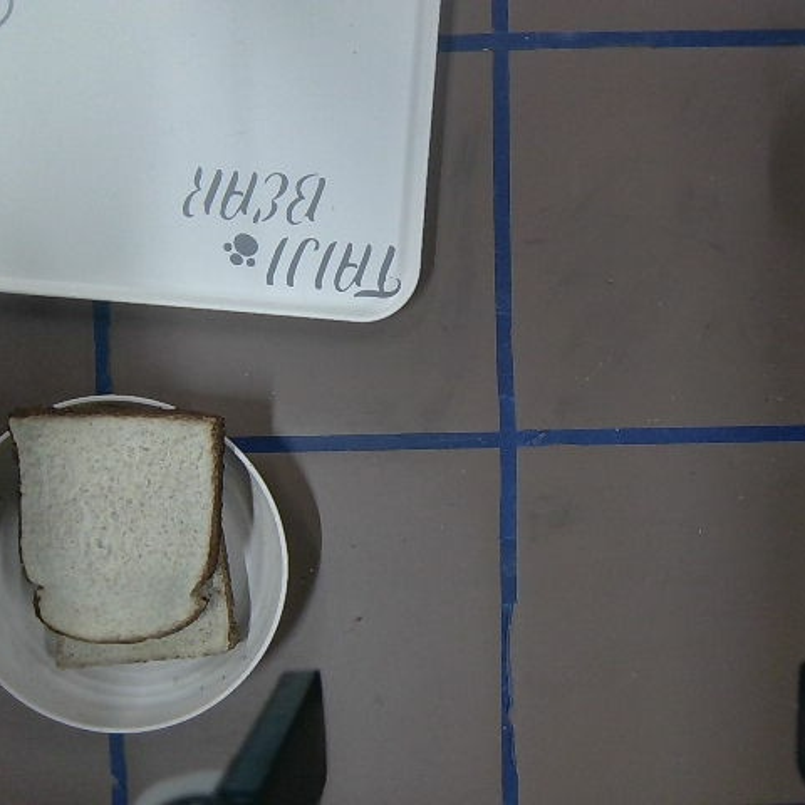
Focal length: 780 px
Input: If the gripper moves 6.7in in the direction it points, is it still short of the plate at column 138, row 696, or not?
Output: Yes
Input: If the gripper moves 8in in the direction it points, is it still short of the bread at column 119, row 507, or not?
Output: Yes
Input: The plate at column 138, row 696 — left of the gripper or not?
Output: Yes
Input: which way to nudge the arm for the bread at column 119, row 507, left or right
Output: Left
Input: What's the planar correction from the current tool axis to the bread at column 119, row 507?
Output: Left by 8.8in, down by 1.2in
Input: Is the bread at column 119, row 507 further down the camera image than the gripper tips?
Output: No
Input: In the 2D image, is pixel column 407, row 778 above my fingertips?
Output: No
